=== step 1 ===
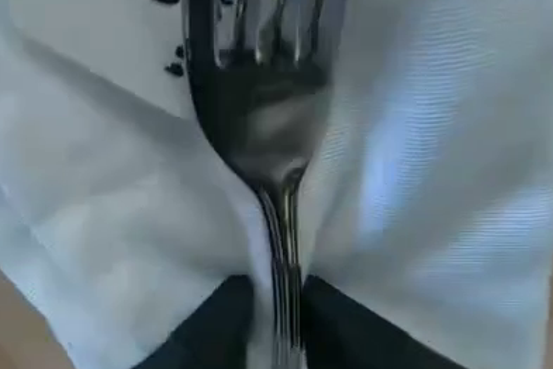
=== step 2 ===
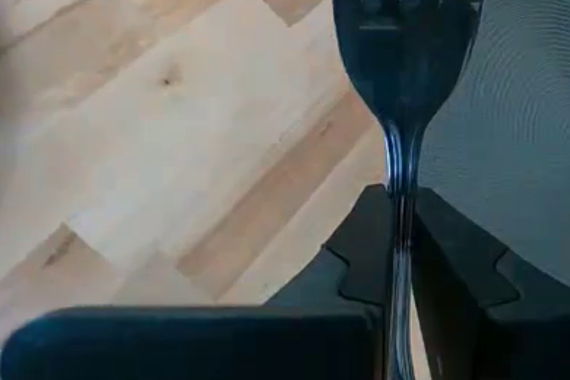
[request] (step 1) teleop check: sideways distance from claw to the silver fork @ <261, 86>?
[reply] left: 0.004 meters
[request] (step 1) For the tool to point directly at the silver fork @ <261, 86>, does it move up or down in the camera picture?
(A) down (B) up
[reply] (B)
